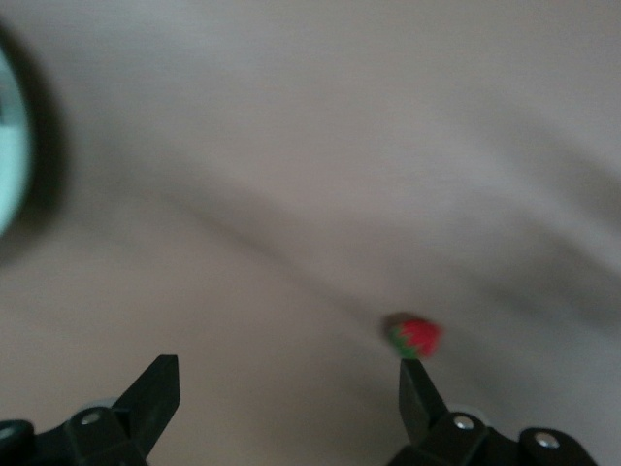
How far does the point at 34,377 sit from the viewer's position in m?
0.29

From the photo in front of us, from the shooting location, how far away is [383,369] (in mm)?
290

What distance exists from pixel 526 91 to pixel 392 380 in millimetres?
225

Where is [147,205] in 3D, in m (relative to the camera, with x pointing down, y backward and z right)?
(-0.022, -0.259, -0.114)

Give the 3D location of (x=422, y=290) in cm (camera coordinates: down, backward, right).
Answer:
(3.9, -27.5, 8.0)

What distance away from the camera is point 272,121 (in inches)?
9.70

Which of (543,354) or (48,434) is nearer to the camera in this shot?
(48,434)

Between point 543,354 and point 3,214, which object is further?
point 543,354

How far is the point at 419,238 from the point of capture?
0.870ft

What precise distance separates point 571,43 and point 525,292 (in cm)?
16.8

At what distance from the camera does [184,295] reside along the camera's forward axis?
0.900 feet

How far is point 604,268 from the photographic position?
0.890ft

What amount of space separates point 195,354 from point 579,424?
31.2 centimetres

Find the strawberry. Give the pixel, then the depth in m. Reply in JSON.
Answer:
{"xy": [417, 337], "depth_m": 0.263}

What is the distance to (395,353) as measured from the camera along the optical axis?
286mm

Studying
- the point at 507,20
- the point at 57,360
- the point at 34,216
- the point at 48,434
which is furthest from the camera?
the point at 57,360

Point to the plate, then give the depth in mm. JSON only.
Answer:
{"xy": [11, 136], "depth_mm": 235}

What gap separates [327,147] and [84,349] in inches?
9.33

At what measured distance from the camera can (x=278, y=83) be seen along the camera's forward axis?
24.1 centimetres
